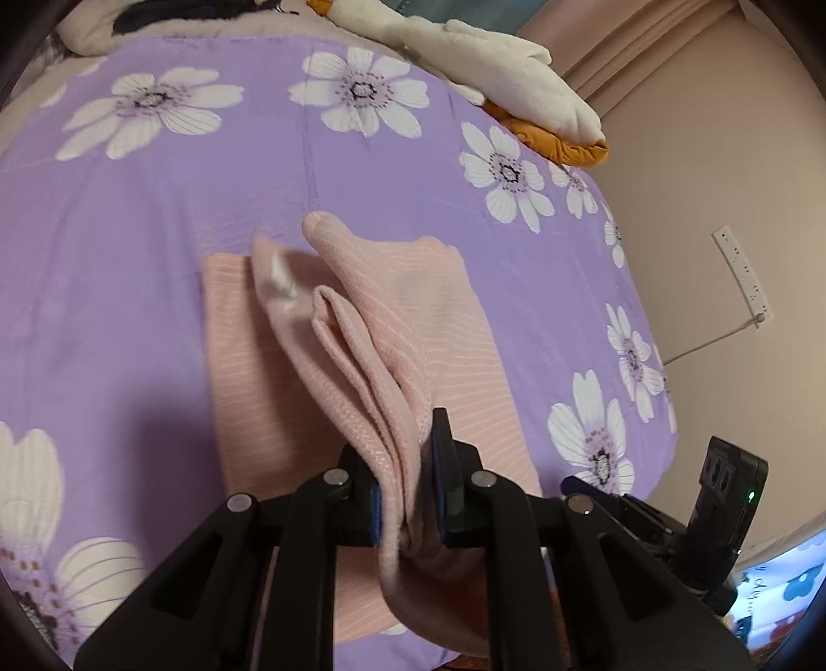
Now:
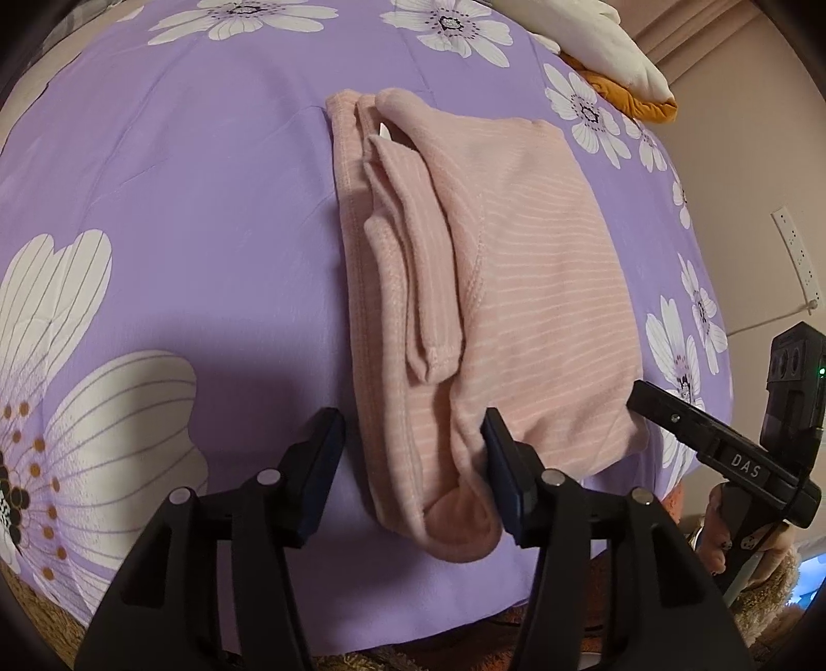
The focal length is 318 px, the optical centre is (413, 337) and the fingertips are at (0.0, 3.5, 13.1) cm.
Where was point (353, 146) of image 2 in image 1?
[222, 333]
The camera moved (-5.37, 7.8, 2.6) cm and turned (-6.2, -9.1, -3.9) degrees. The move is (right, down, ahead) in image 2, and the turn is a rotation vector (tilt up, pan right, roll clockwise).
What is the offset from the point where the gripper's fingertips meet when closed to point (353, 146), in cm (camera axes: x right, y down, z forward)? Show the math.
Match in image 1: (222, 333)
Lens distortion: too large to triangulate
Estimated depth ≈ 14.7 cm
Right of the camera ≈ -3.2 cm
Down from the camera ≈ -10.4 cm
From the fingertips = (right, down, depth) − fingertips = (-3.2, -10.4, 14.7) − (0.0, 3.5, 13.1) = (-3.2, -13.9, 1.6) cm
Between the fingers? no
